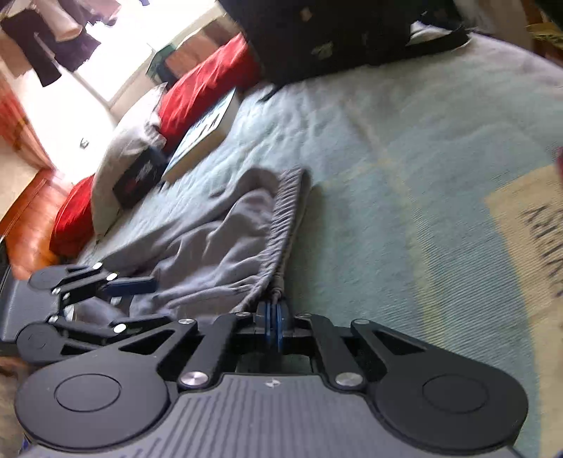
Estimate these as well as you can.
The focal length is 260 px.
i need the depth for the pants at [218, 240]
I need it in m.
0.22 m, roughly.
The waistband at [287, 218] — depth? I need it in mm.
I'd estimate 190 mm.
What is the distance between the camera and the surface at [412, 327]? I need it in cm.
The surface at [412, 327] sits about 11 cm away.
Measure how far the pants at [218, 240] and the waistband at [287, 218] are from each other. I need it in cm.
About 7 cm apart.
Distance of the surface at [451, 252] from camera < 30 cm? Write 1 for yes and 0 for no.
1
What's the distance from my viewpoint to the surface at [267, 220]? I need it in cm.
The depth is 20 cm.
